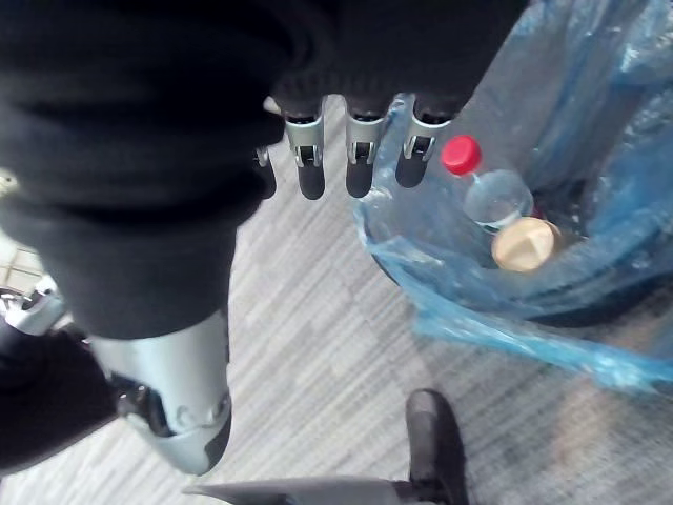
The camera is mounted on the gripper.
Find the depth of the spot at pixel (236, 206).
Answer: 70mm
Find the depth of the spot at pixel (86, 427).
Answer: 196mm
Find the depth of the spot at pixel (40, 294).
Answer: 188mm
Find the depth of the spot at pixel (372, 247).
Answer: 254mm
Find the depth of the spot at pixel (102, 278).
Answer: 70mm
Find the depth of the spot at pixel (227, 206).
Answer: 68mm
